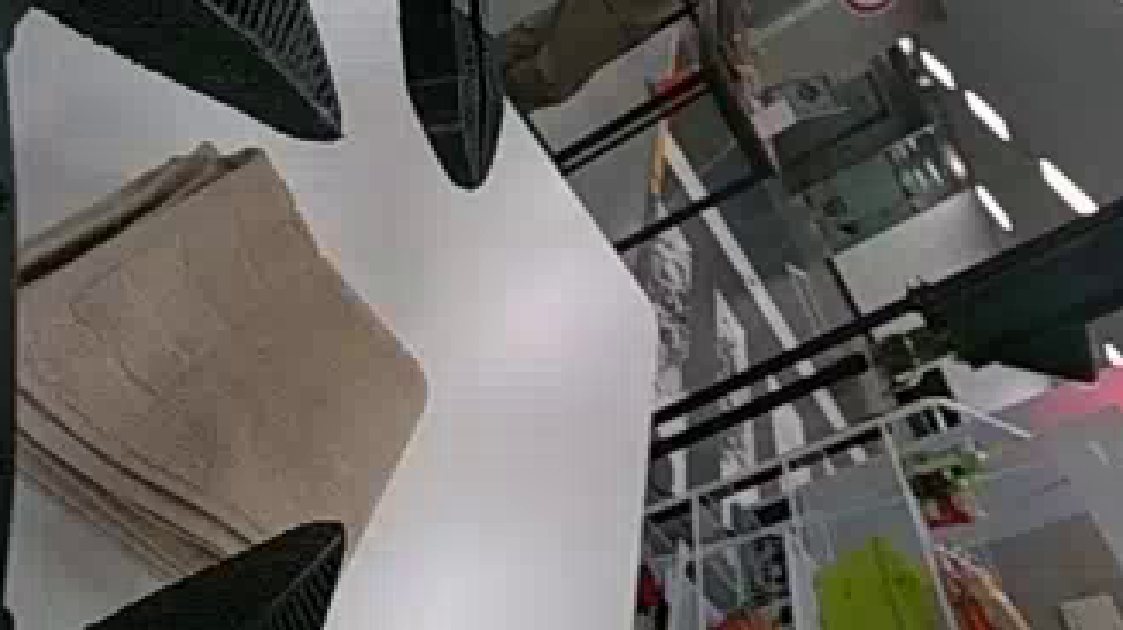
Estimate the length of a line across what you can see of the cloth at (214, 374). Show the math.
Actual size ≈ 17.1 cm
Edge pixels: (52, 493), (344, 280)
Size in the image = √((344 − 52)² + (493 − 280)²) = 361 px
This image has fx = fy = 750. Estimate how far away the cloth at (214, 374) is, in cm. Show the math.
Distance from the camera = focal length × actual size ÷ size in the image = 750 × 17.1 ÷ 361 = 35.5 cm
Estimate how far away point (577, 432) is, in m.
0.696
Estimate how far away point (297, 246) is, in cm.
40.7
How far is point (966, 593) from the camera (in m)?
1.536
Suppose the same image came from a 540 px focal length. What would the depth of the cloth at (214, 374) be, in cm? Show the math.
Distance from the camera = focal length × actual size ÷ size in the image = 540 × 17.1 ÷ 361 = 25.6 cm
